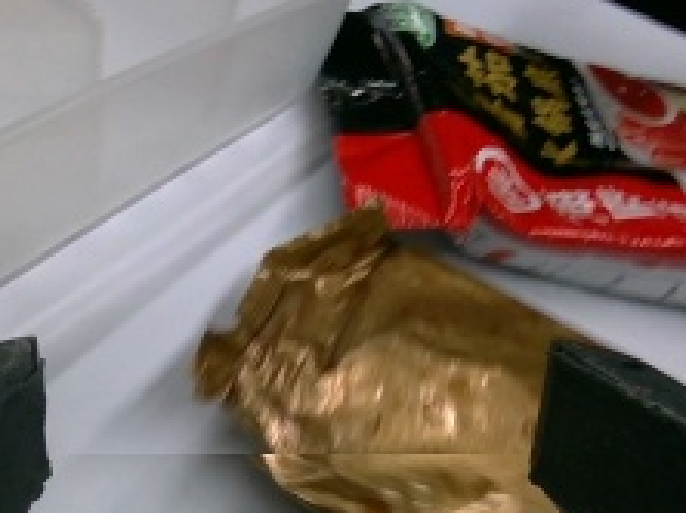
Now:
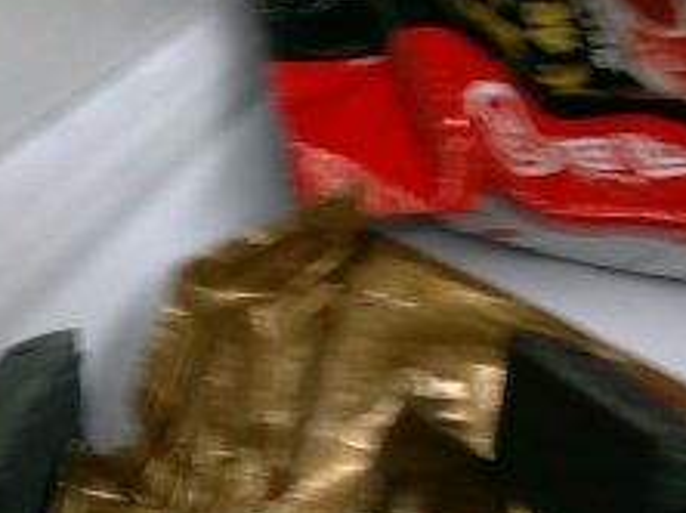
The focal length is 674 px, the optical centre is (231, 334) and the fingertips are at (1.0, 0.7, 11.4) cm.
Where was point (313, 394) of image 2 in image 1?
[351, 326]
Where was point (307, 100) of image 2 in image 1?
[358, 158]
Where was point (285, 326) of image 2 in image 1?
[335, 289]
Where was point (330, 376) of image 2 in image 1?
[362, 318]
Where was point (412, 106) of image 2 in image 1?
[431, 162]
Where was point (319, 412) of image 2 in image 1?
[354, 335]
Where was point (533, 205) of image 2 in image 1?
[518, 229]
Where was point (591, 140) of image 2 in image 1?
[575, 193]
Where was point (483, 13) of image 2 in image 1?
[498, 106]
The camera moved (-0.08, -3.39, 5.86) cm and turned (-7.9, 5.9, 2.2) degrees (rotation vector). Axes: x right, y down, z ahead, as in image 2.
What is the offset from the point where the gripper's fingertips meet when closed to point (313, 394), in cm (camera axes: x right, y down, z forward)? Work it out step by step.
Match in image 1: (351, 326)
Lens distortion: small
With the camera's turn undone = (351, 326) rotated by (7.9, -5.9, -2.2) degrees = (279, 230)
Parallax in y = 230 - 394 = -164 px
Pixels from centre = 230 - 334 = -104 px
Depth = (focal length · move down - pixels from centre · move ahead) / parallax = (674 · (-3.39) - (-104) · 5.86) / (-164) = (-2284.86 - (-609.44)) / (-164) = -1675.42 / (-164) = 10.2 cm
Right of the camera = (x - centre x) · depth / focal length = (313 - 231) · 10.2 / 674 = 1.2 cm
Down from the camera = (y - centre y) · depth / focal length = (394 - 334) · 10.2 / 674 = 0.9 cm
Offset = (right, down, depth) - fingertips = (1.2, 0.9, 10.2) - (1.0, 0.7, 11.4) = (0.2, 0.2, -1.2) cm
Between the fingers? yes
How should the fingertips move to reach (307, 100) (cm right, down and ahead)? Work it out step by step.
Match in image 1: (358, 158)
Lens distortion: small
With the camera's turn undone = (358, 158) rotated by (7.9, -5.9, -2.2) degrees = (283, 54)
Parallax in y = 54 - 100 = -46 px
Pixels from centre = 54 - 334 = -280 px
Depth = (focal length · move down - pixels from centre · move ahead) / parallax = (674 · (-3.39) - (-280) · 5.86) / (-46) = (-2284.86 - (-1640.8)) / (-46) = -644.06 / (-46) = 14.0 cm
Right of the camera = (x - centre x) · depth / focal length = (307 - 231) · 14.0 / 674 = 1.6 cm
Down from the camera = (y - centre y) · depth / focal length = (100 - 334) · 14.0 / 674 = -4.9 cm
Offset = (right, down, depth) - fingertips = (1.6, -4.9, 14.0) - (1.0, 0.7, 11.4) = (0.6, -5.6, 2.6) cm
Between the fingers? no
